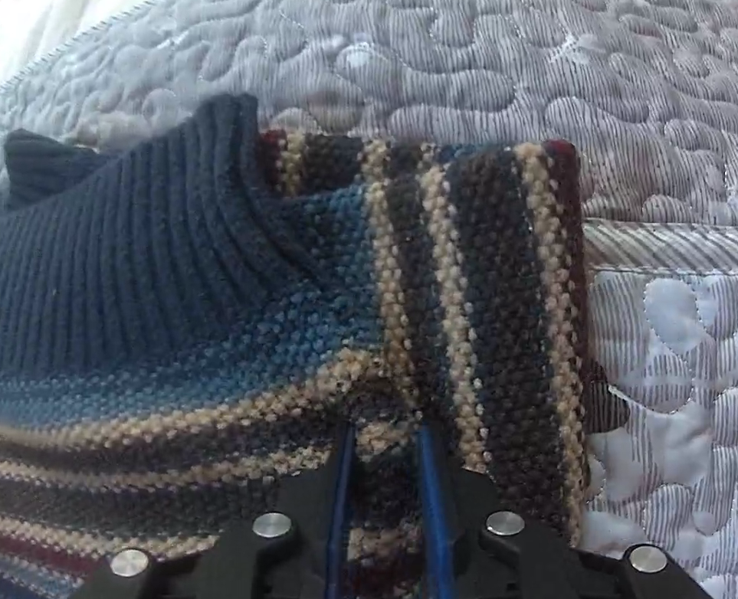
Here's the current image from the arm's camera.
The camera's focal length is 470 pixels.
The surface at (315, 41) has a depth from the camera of 171 millimetres.
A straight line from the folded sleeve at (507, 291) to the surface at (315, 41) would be 131 millimetres long.
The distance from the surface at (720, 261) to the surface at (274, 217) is 142 millimetres.
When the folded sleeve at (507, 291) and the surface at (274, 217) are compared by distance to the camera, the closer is the folded sleeve at (507, 291).
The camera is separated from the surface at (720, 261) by 120 millimetres.
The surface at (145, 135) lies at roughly 188 millimetres from the camera.
